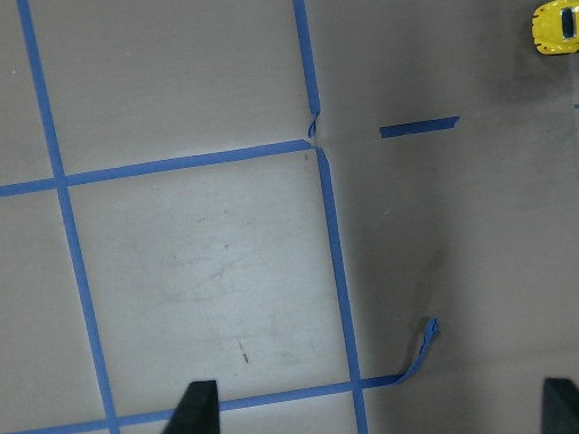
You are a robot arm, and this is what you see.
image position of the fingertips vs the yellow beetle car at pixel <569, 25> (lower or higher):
lower
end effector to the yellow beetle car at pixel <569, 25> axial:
31cm
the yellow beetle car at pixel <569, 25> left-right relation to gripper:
right
